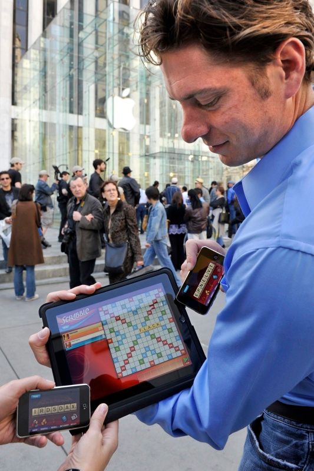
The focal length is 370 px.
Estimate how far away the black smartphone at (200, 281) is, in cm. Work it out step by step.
Opposite edges: (219, 253), (190, 309)
Real span across the line of sight: about 20.7 cm
Span in pixels = sqrt((219 - 190)^2 + (309 - 253)^2) = 63 px
Depth = focal length * real span / span in pixels = 370 * 20.7 / 63 = 121.6 cm
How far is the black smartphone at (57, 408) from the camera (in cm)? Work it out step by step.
Opposite edges: (16, 415), (90, 405)
Real span across the line of sight: about 19.9 cm
Span in pixels = sqrt((90 - 16)^2 + (415 - 405)^2) = 75 px
Depth = focal length * real span / span in pixels = 370 * 19.9 / 75 = 98.2 cm
